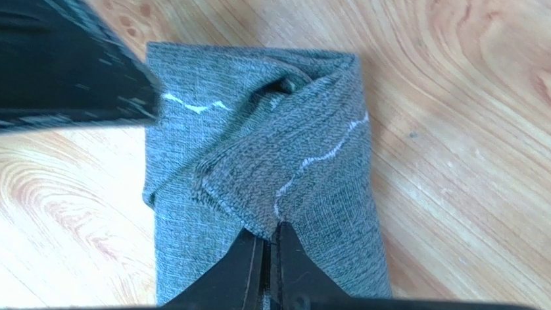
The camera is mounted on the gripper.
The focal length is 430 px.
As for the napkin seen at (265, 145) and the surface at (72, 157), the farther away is the surface at (72, 157).
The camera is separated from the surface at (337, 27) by 16.9cm.
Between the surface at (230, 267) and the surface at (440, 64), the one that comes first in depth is the surface at (230, 267).
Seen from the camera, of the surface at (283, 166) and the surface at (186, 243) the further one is the surface at (186, 243).
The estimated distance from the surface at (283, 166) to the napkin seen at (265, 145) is 1.0cm.
